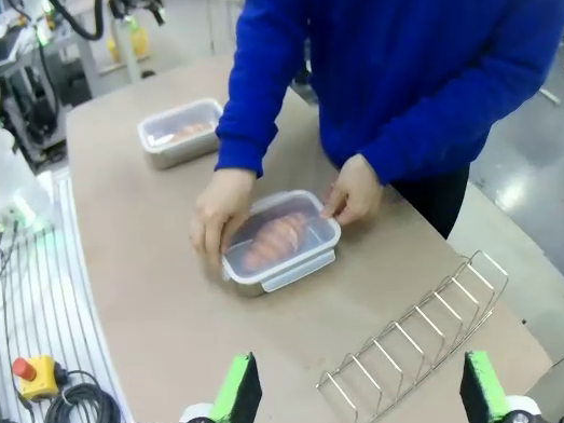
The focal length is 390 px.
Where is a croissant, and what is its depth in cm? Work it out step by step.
Position in the image: (280, 237)
Endpoints: (246, 254), (305, 227)
Span in the image = √((305 - 246)² + (254 - 227)²) = 65 px
Real span ≈ 10.9 cm
Distance = focal length · real span / span in the image = 390 · 10.9 / 65 = 65.4 cm
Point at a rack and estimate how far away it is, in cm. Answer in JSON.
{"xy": [395, 360], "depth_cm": 54.9}
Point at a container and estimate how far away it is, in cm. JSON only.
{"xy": [177, 135], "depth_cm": 77.2}
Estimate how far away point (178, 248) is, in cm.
65.0
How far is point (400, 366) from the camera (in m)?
0.55
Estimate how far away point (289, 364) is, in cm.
54.1
